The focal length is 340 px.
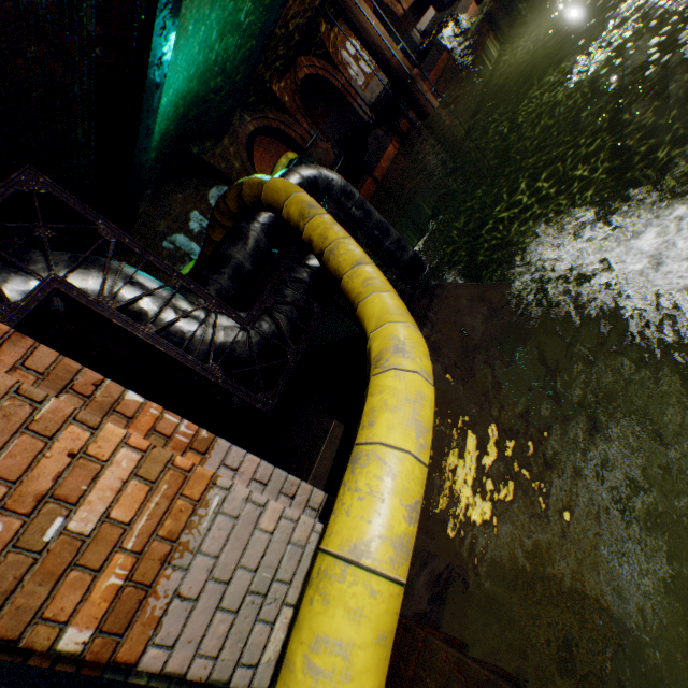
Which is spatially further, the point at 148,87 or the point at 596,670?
the point at 148,87

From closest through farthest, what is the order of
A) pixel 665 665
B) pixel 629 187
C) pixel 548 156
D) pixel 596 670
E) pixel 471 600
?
pixel 665 665 → pixel 596 670 → pixel 471 600 → pixel 629 187 → pixel 548 156

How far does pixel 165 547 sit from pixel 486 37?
34210 millimetres

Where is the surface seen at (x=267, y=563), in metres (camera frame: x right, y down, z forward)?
(-0.34, 0.96, 1.51)

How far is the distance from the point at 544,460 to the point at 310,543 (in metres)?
1.42

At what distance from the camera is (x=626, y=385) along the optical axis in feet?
7.14

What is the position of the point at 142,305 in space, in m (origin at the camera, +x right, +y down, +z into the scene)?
(-1.77, -0.34, 3.03)

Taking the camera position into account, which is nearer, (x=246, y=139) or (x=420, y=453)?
(x=420, y=453)

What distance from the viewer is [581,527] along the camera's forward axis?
5.64 ft

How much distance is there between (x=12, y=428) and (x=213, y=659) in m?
1.13

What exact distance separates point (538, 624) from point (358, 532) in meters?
1.02

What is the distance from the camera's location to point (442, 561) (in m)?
1.96

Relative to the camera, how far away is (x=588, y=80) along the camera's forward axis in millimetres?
14898

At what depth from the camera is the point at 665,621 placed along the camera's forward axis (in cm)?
143

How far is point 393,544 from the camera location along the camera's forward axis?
4.72 ft

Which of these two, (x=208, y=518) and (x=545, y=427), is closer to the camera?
(x=208, y=518)

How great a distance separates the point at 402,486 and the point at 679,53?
1676 centimetres

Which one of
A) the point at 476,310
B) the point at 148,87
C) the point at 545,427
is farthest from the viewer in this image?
the point at 148,87

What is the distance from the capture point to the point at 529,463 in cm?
207

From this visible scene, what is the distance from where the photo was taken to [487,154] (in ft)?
58.7

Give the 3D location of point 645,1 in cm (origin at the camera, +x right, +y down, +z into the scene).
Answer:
(1297, -1473, 1480)

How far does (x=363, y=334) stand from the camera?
2604 millimetres

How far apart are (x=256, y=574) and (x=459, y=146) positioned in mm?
18562
